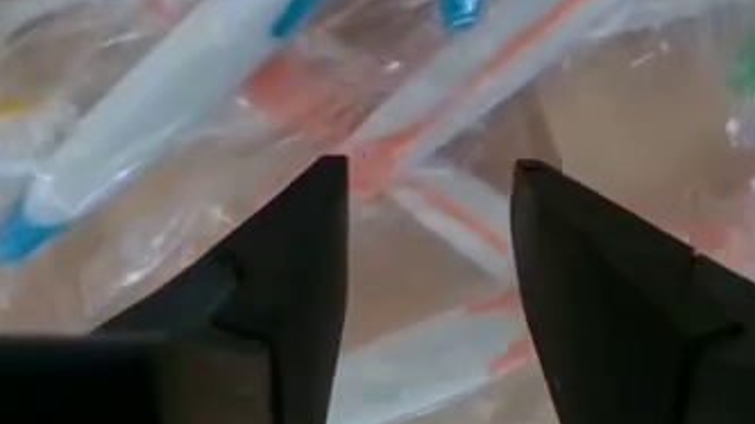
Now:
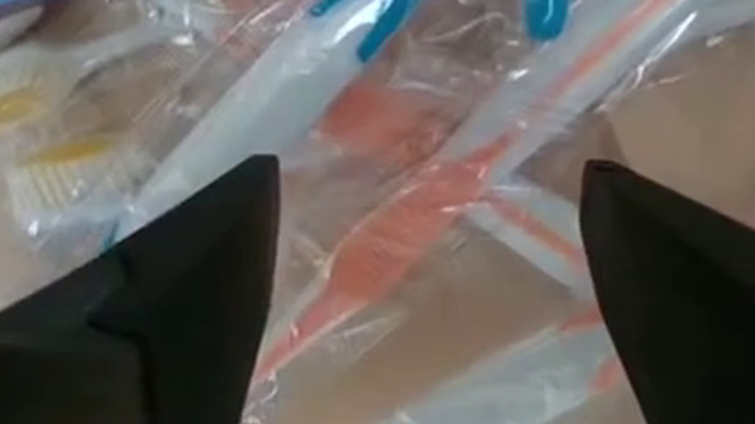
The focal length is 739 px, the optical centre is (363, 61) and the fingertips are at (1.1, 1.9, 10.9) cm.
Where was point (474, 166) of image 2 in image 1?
[393, 147]
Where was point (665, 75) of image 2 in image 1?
[594, 67]
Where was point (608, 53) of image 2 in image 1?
[528, 47]
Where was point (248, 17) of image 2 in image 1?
out of view
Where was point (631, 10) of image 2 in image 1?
[553, 5]
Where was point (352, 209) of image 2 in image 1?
[266, 181]
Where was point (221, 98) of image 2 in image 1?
[136, 65]
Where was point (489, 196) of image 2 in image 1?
[407, 176]
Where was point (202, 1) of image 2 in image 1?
out of view
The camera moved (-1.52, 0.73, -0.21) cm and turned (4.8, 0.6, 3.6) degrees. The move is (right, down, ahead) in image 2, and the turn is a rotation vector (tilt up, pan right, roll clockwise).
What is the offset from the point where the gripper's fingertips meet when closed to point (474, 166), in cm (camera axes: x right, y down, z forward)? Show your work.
Same point in image 1: (393, 147)
Lens distortion: small
With the camera's turn undone = (393, 147) rotated by (-4.8, -0.6, -3.6) degrees = (393, 209)
Shift in x = 393 - 474 = -81 px
Pixels from centre = 393 - 363 = 30 px
Depth = (focal length * move right - pixels from centre * move ahead) / shift = (739 * (-1.52) - 30 * (-0.21)) / (-81) = (-1123.28 - (-6.3)) / (-81) = -1116.98 / (-81) = 13.8 cm
Right of the camera = (x - centre x) * depth / focal length = (474 - 363) * 13.8 / 739 = 2.1 cm
Down from the camera = (y - centre y) * depth / focal length = (166 - 61) * 13.8 / 739 = 2.0 cm
Offset = (right, down, depth) - fingertips = (2.1, 2.0, 13.8) - (1.1, 1.9, 10.9) = (1.0, 0.1, 2.9) cm
Between the fingers? no
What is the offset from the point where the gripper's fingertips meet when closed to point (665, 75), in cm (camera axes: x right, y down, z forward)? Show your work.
Same point in image 1: (594, 67)
Lens distortion: small
With the camera's turn undone = (594, 67) rotated by (-4.8, -0.6, -3.6) degrees = (588, 115)
Shift in x = 588 - 665 = -77 px
Pixels from centre = 588 - 363 = 225 px
Depth = (focal length * move right - pixels from centre * move ahead) / shift = (739 * (-1.52) - 225 * (-0.21)) / (-77) = (-1123.28 - (-47.25)) / (-77) = -1076.03 / (-77) = 14.0 cm
Right of the camera = (x - centre x) * depth / focal length = (665 - 363) * 14.0 / 739 = 5.7 cm
Down from the camera = (y - centre y) * depth / focal length = (75 - 61) * 14.0 / 739 = 0.3 cm
Offset = (right, down, depth) - fingertips = (5.7, 0.3, 14.0) - (1.1, 1.9, 10.9) = (4.6, -1.6, 3.1) cm
Between the fingers? no
